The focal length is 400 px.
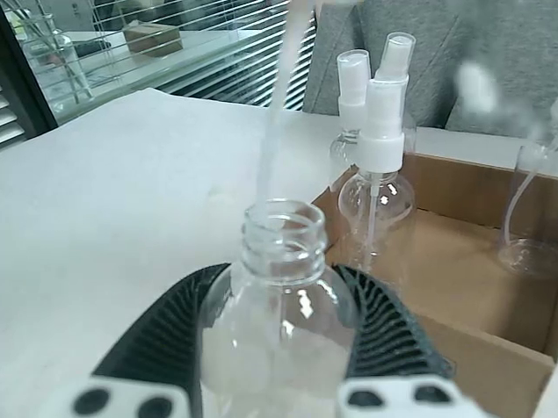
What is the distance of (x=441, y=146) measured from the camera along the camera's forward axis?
0.427 m

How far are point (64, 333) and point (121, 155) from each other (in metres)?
0.298

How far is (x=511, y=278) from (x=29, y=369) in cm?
32.6

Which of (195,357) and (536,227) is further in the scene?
(536,227)

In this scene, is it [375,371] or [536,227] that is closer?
[375,371]

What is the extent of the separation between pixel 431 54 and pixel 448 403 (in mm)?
415

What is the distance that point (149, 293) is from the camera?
0.309 metres

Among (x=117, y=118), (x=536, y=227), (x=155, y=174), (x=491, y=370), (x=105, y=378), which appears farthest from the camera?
(x=117, y=118)

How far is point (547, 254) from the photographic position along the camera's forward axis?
0.272 meters

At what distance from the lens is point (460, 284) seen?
0.264 meters

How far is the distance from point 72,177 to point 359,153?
42.7 cm

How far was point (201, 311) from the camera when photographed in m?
0.104

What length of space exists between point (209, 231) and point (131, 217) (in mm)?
95

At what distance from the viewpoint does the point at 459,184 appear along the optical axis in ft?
0.990

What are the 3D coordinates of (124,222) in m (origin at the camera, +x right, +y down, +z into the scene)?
(-0.154, 0.014, 0.398)

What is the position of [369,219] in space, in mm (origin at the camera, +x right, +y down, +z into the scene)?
(47, 6, 203)

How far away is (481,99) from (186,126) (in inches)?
15.42

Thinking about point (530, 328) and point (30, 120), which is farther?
point (30, 120)

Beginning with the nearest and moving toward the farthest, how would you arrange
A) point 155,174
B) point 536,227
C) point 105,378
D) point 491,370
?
point 105,378 → point 491,370 → point 536,227 → point 155,174

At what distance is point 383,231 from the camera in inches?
7.92

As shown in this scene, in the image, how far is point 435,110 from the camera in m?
0.458

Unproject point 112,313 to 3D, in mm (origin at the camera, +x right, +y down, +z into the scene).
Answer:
(-124, 78, 299)

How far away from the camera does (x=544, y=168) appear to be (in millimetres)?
244
